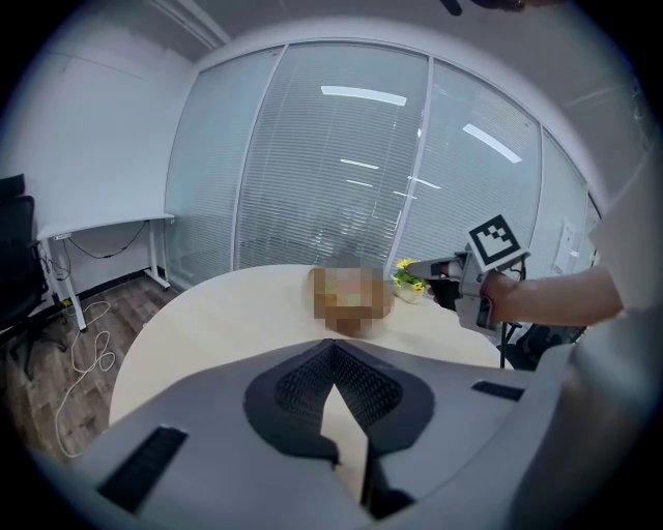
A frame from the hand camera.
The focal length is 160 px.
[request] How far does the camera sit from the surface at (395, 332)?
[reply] about 15.6 inches
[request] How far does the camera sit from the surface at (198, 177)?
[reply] about 37.6 inches
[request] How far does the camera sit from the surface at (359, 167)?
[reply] about 32.0 inches
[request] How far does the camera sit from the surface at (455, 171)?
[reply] about 27.7 inches
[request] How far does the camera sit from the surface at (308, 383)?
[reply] about 2.8 inches
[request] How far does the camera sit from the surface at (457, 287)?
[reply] about 8.1 inches
